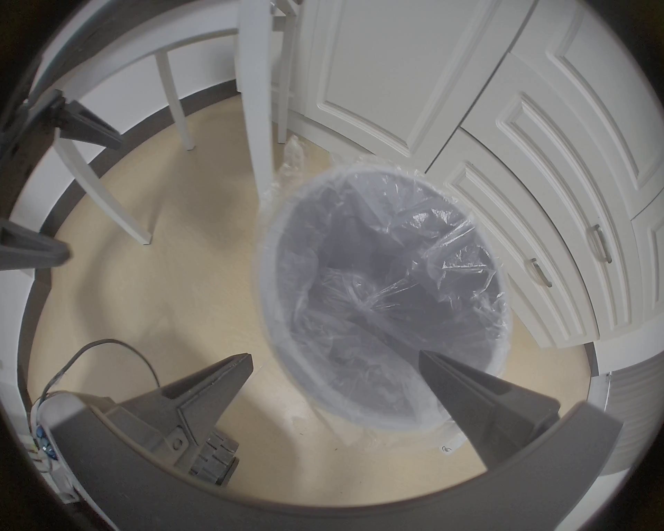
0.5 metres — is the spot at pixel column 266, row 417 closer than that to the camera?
yes
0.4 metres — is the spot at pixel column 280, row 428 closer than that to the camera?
yes
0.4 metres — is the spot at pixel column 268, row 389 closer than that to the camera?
yes
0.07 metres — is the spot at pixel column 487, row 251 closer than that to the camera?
no
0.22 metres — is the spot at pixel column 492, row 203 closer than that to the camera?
no
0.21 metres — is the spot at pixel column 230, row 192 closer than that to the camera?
no
